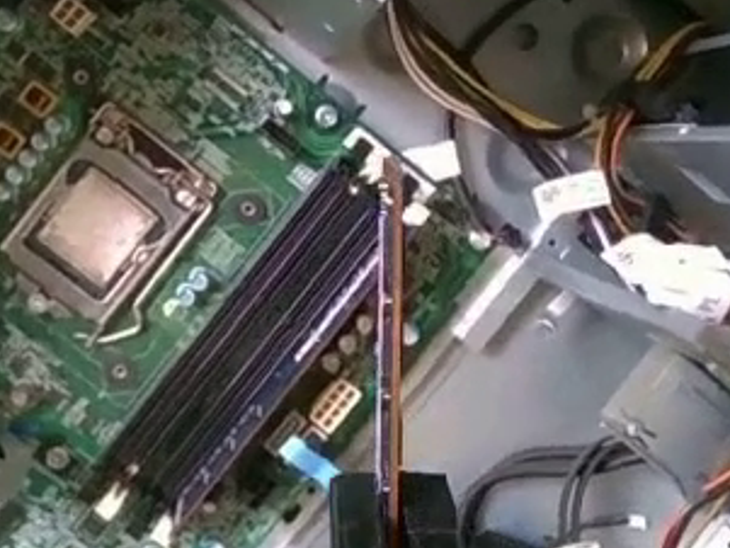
the processor socket width estimate: 4.9 centimeters
line length the processor socket at column 124, row 204 to the motherboard at column 6, row 316: 5.9 centimeters
